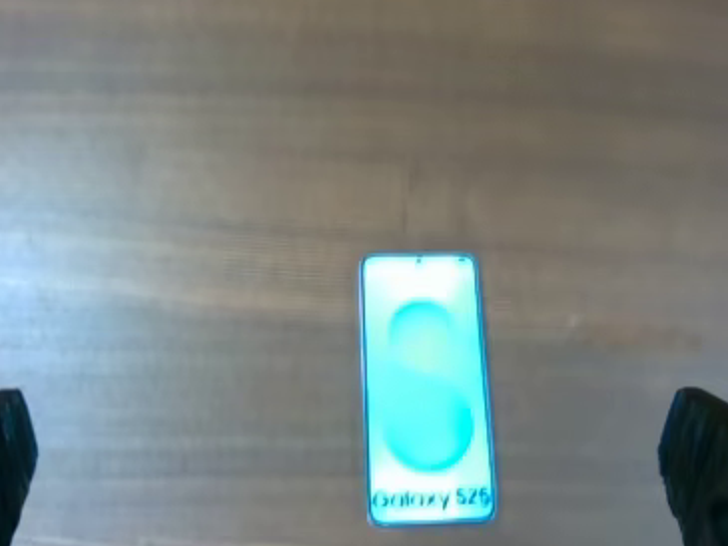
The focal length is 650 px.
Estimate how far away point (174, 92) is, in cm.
41.6
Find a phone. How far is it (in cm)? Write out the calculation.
Location: (427, 413)
Edges: (364, 390), (488, 385)
Size in pixels = √((488 − 364)² + (390 − 385)²) = 124 px
Real size ≈ 7.1 cm
Depth = focal length × real size / size in pixels = 650 × 7.1 / 124 = 37.2 cm
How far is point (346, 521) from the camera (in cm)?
34.6
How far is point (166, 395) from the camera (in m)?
0.358
